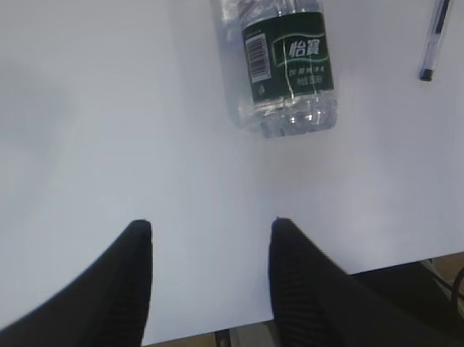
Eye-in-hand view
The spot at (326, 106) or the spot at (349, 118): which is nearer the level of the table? the spot at (349, 118)
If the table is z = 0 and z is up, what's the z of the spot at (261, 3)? 0.049 m
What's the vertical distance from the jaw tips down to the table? 0.208 m
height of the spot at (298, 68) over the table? 0.058 m
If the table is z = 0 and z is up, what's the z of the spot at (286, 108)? 0.054 m
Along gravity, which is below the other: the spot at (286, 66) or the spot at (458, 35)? the spot at (458, 35)
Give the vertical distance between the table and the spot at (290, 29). 0.057 m
